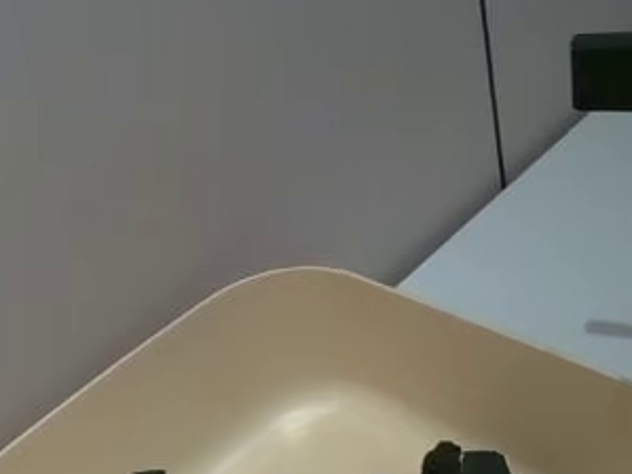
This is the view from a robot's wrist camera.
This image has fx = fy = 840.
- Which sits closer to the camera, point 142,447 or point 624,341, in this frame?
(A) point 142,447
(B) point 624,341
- A
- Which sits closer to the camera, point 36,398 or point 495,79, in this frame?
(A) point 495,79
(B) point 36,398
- B
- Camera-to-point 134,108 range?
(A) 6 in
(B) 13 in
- B
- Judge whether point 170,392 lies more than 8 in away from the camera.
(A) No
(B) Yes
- B
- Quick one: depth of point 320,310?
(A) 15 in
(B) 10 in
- A
